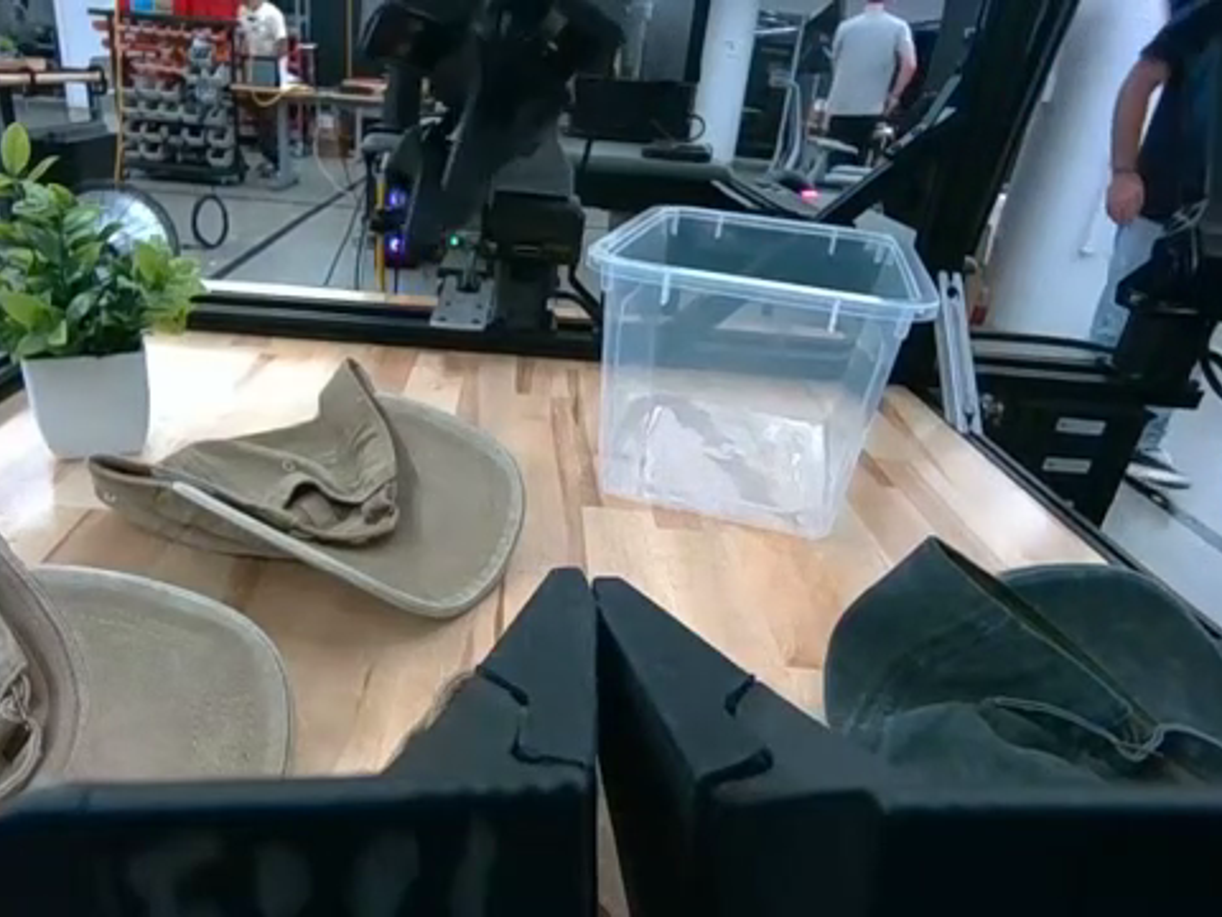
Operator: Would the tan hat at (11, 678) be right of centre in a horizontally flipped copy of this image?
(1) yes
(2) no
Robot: 1
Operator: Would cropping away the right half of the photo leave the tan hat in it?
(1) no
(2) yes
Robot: 2
